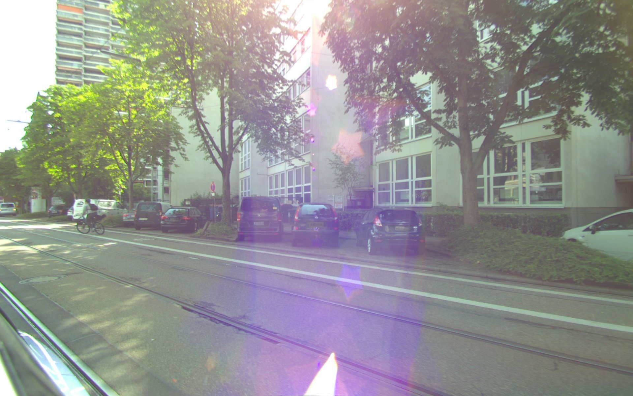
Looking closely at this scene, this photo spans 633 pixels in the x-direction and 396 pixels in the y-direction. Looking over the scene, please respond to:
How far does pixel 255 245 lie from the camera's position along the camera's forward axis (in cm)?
1234

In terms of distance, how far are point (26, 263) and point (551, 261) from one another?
12.3 m

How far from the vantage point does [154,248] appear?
11540 millimetres

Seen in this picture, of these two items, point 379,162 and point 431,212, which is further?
point 379,162

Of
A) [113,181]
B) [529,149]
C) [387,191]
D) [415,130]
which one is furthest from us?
[113,181]

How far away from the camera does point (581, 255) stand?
21.9 feet

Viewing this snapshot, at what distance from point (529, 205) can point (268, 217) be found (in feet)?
37.7

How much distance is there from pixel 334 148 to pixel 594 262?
17.9m

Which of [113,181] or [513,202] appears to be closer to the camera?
[513,202]

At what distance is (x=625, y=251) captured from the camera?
7.53m

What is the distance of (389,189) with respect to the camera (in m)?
22.7

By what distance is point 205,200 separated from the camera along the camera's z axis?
30.5m

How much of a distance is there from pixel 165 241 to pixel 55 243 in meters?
4.14

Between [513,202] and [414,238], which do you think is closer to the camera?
[414,238]

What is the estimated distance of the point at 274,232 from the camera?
13149 millimetres

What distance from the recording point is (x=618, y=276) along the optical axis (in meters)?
6.04

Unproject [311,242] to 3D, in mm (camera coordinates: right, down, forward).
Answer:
(-16, 1593, 11990)

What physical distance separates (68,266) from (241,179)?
92.8ft

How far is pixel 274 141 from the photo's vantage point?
58.9 feet

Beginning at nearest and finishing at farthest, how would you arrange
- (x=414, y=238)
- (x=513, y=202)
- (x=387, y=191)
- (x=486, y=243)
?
(x=486, y=243) → (x=414, y=238) → (x=513, y=202) → (x=387, y=191)

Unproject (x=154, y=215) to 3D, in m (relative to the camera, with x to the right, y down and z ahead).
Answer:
(-9.40, 1.07, 19.64)

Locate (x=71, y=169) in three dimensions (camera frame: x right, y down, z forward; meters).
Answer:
(-25.06, -2.74, 34.30)

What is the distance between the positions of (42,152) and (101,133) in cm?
1467
